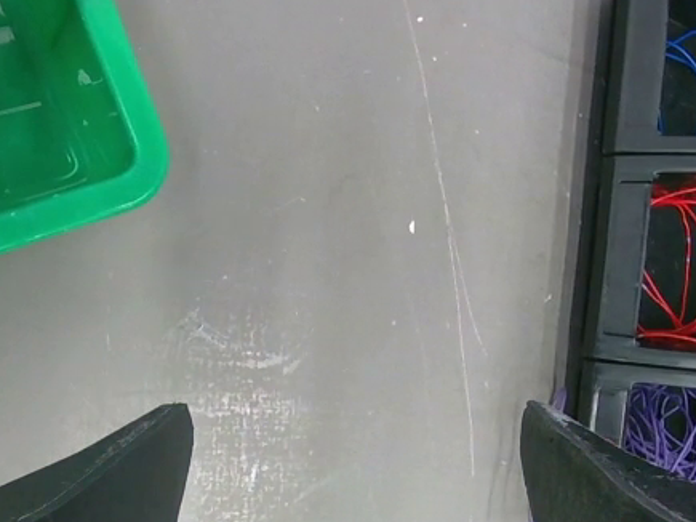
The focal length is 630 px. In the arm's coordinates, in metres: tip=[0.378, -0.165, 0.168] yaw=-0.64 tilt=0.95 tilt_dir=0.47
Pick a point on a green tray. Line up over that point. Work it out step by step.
Green tray: pixel (28, 136)
Going straight down, the gripper lands at: (177, 368)
Offset right in the picture ≈ -0.058 m
Offset up in the picture ≈ 0.091 m
Picture right, in the arm's axes = (cos(yaw), sin(yaw)) = (cos(-0.64), sin(-0.64)) = (0.802, -0.597)
Picture up, in the arm's axes = (-sin(yaw), cos(yaw)) = (0.597, 0.802)
Move = offset right × picture right + offset up × picture up = -0.058 × (0.802, -0.597) + 0.091 × (0.597, 0.802) = (0.008, 0.108) m
New position = tip + move = (0.378, -0.165) + (0.008, 0.108) = (0.386, -0.057) m
Length of the move = √(0.008² + 0.108²) = 0.108 m
Lined up to begin with (within 0.02 m)? 0.108 ≥ 0.02, so no
